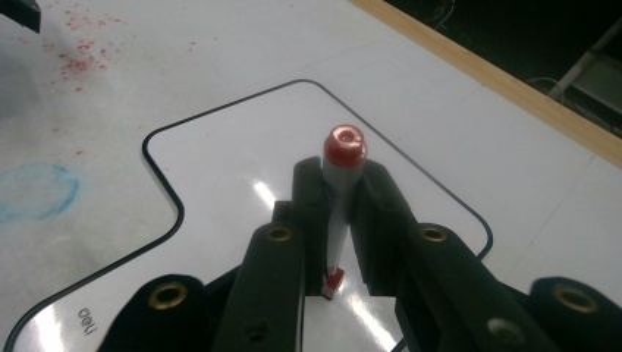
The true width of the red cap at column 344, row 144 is 11 millimeters.
